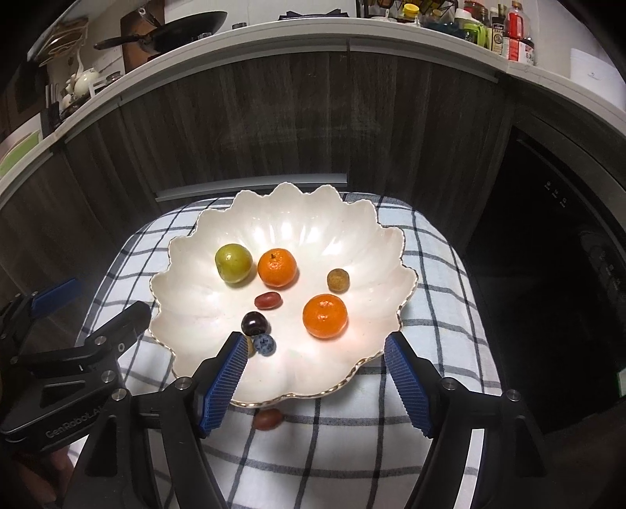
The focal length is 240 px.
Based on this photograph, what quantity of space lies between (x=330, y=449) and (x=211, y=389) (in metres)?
0.166

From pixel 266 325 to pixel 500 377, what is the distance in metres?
0.283

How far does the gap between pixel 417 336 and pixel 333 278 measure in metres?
0.114

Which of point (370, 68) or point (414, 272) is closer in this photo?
point (414, 272)

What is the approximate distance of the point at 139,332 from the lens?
11.3 centimetres

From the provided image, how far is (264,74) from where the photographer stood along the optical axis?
0.375 m

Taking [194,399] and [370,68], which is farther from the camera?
[370,68]

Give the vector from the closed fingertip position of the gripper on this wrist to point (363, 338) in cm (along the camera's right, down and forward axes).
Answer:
(4.4, 3.1, 9.7)

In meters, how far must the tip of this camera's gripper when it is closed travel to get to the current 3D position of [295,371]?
0.114

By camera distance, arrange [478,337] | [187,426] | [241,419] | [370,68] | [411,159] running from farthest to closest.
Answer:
1. [411,159]
2. [370,68]
3. [478,337]
4. [241,419]
5. [187,426]

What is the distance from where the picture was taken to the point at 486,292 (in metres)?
0.576

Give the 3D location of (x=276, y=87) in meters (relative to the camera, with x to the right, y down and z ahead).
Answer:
(-0.086, -0.386, 0.402)

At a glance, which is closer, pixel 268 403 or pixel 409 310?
pixel 268 403

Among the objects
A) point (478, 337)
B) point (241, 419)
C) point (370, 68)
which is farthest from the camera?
point (370, 68)

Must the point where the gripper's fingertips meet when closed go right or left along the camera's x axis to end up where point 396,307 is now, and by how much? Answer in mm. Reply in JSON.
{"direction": "right", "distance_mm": 71}

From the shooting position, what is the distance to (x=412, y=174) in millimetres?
552

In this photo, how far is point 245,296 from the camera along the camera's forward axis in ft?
0.942

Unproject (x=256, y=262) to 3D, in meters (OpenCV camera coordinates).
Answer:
(-0.083, -0.009, 0.321)

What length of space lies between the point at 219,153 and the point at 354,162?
0.340 metres

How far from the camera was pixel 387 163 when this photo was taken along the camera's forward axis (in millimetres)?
535

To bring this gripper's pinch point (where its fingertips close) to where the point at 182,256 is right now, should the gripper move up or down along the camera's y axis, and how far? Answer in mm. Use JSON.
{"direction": "up", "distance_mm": 53}

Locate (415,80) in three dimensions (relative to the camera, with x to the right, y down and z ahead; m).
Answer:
(0.209, -0.401, 0.362)

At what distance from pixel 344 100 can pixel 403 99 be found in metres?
0.129

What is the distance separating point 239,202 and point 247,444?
0.304 m

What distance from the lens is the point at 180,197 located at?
0.613 meters

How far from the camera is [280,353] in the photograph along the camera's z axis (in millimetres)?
238

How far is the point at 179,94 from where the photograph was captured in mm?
385
